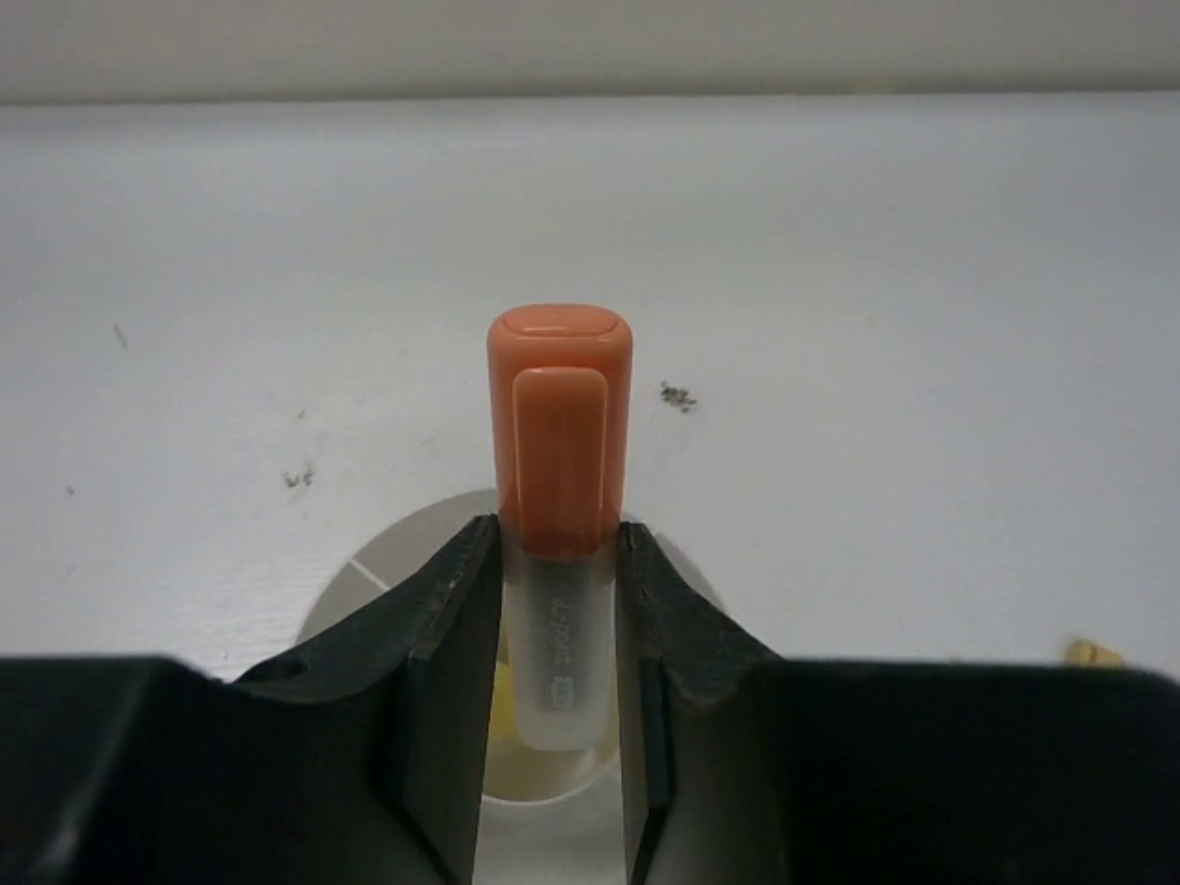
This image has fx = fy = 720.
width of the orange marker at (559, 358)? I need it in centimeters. 2.2 centimeters
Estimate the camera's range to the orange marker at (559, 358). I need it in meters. 0.119 meters
